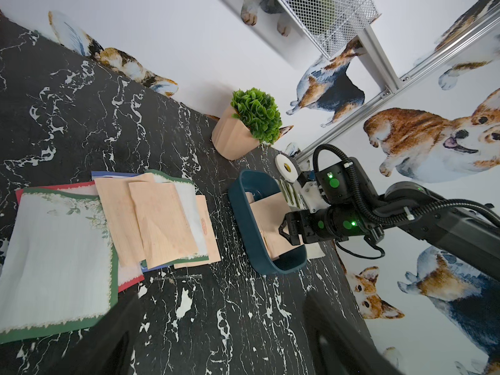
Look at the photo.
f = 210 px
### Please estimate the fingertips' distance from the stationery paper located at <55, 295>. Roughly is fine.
0.25m, roughly.

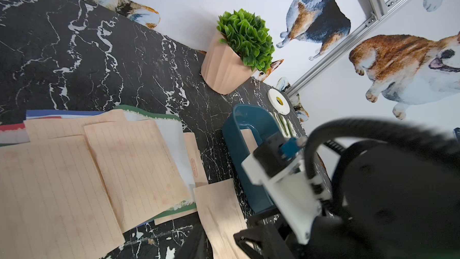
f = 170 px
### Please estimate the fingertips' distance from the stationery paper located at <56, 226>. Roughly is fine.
0.20m, roughly.

